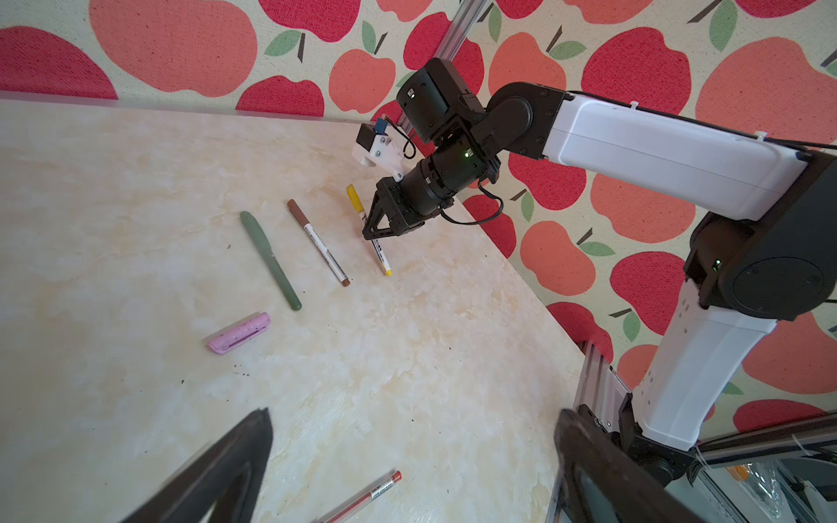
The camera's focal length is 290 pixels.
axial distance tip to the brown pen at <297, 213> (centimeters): 33.8
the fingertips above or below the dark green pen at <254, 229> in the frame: below
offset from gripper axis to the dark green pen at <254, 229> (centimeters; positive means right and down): (-19.1, 4.9)
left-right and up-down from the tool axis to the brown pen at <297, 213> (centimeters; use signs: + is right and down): (-15.7, 4.9)
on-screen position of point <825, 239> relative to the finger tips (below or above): above
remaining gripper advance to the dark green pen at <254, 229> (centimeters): 28.0
